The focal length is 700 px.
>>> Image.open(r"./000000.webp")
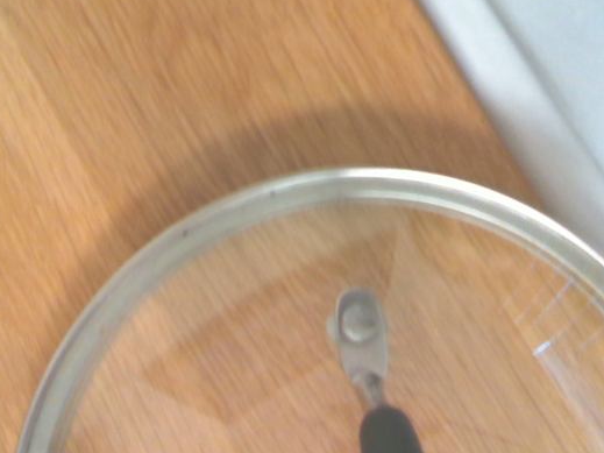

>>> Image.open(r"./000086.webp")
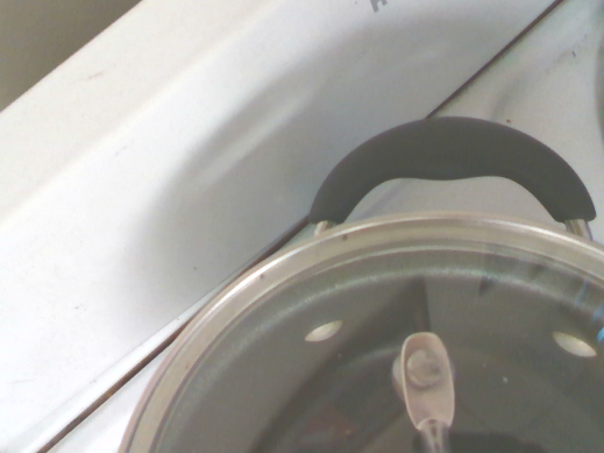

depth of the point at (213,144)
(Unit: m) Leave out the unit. 0.219
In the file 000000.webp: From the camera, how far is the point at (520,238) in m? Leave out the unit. 0.191
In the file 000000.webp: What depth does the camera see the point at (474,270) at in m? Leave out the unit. 0.191
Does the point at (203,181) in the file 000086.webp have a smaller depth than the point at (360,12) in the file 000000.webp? No.
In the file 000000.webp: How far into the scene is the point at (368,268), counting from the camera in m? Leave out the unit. 0.190
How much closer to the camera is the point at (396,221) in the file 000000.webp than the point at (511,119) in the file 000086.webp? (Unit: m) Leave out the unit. 0.105
